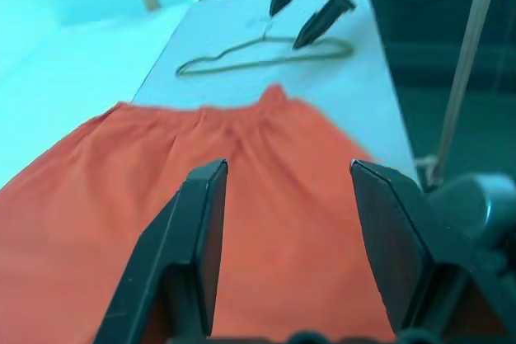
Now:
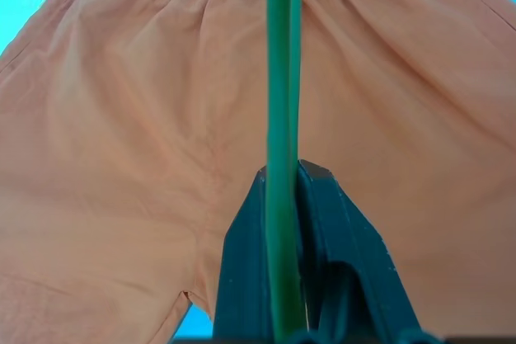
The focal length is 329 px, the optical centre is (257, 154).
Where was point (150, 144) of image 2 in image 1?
[116, 225]
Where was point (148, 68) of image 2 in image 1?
[129, 173]
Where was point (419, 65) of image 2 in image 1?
[305, 181]
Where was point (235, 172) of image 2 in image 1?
hidden
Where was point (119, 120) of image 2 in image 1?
[100, 207]
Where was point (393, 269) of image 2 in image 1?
on the gripper
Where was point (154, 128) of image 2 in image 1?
[122, 214]
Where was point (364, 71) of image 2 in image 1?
[269, 183]
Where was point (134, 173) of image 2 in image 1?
[100, 246]
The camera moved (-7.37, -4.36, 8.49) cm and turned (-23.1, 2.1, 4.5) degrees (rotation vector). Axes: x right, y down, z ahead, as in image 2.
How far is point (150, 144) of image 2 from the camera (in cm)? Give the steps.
Same point in image 1: (116, 225)
Lens distortion: small
Corrected for the turn = (116, 225) rotated by (23.1, -2.1, -4.5) degrees = (104, 102)
Shift in x = 104 - 150 = -46 px
Pixels from centre = 104 - 257 = -153 px
Depth = (focal length * move right - pixels from centre * move ahead) / shift = (329 * (-7.37) - (-153) * 8.49) / (-46) = (-2424.73 - (-1298.97)) / (-46) = -1125.76 / (-46) = 24.5 cm
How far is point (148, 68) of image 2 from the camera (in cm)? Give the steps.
Same point in image 1: (129, 173)
Lens distortion: small
Corrected for the turn = (129, 173) rotated by (23.1, -2.1, -4.5) degrees = (104, 47)
Shift in x = 104 - 148 = -44 px
Pixels from centre = 104 - 257 = -153 px
Depth = (focal length * move right - pixels from centre * move ahead) / shift = (329 * (-7.37) - (-153) * 8.49) / (-44) = (-2424.73 - (-1298.97)) / (-44) = -1125.76 / (-44) = 25.6 cm
